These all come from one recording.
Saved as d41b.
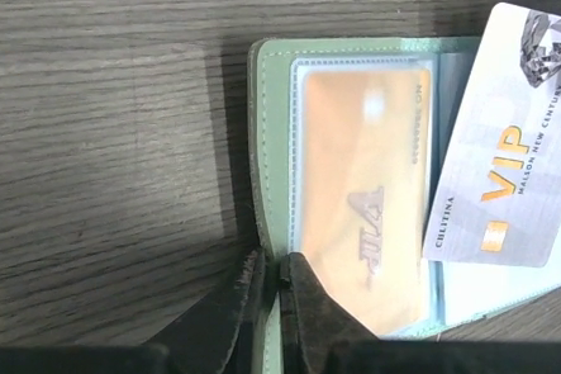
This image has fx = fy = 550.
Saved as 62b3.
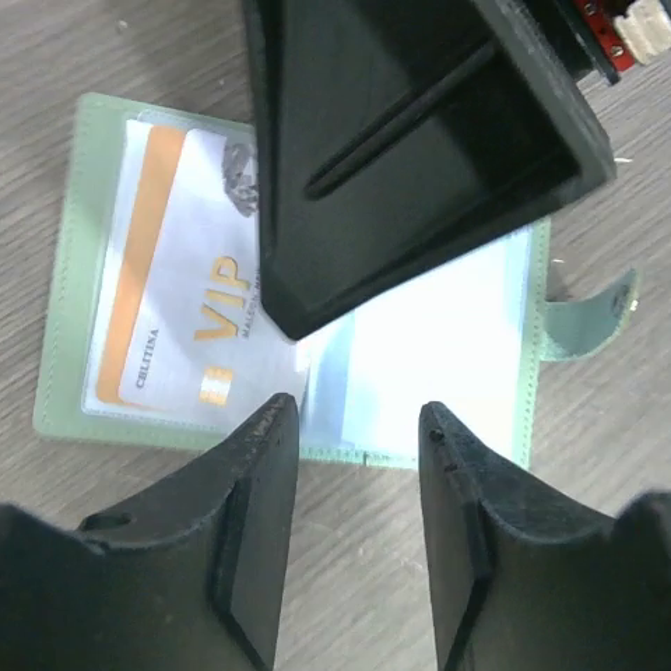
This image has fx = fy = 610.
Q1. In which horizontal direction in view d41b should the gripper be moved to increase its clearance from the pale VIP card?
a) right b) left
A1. b

